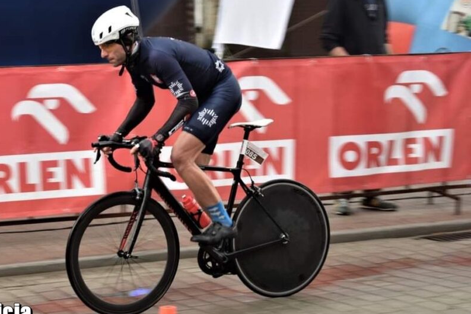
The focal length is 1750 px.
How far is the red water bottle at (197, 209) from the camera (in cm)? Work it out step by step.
Opposite edges: (182, 195), (207, 226)
True span ≈ 26.6 cm
Span in pixels = sqrt((207 - 182)^2 + (226 - 195)^2) = 40 px
Depth = focal length * true span / span in pixels = 1750 * 26.6 / 40 = 1163.8 cm
